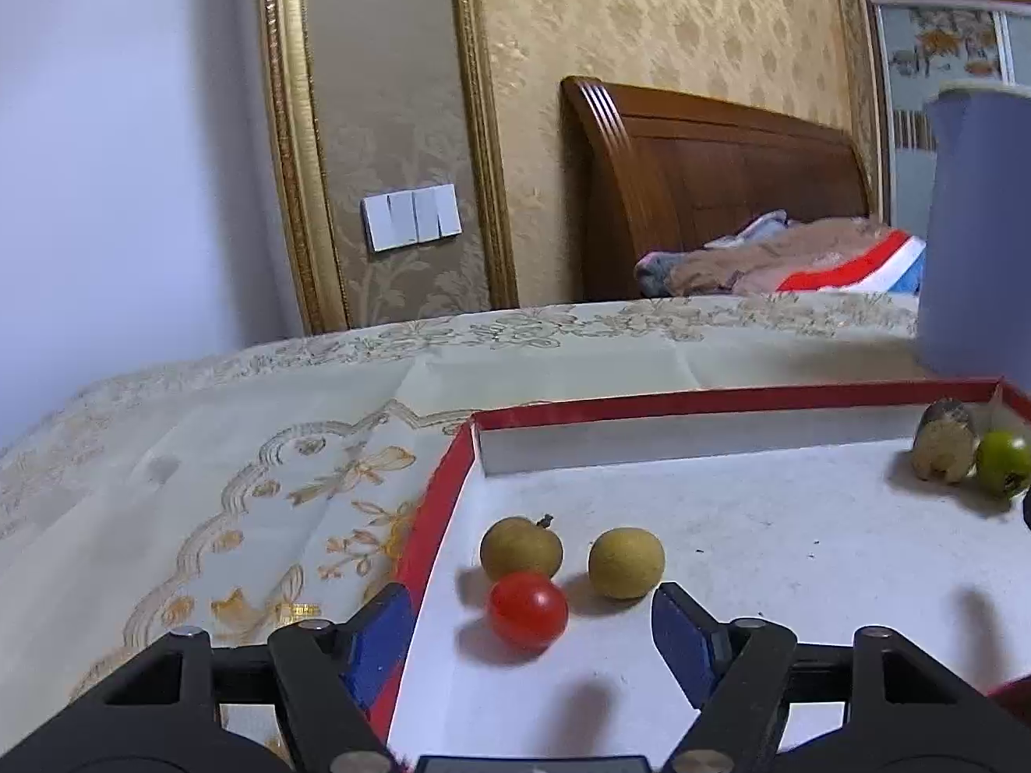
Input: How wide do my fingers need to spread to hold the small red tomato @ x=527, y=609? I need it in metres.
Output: 0.027 metres wide.
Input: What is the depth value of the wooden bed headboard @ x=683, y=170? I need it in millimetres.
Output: The camera is 1234 millimetres from the wooden bed headboard @ x=683, y=170.
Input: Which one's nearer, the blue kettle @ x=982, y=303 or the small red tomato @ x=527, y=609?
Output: The small red tomato sits closer.
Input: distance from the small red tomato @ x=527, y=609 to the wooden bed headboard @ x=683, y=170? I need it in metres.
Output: ~1.325 metres
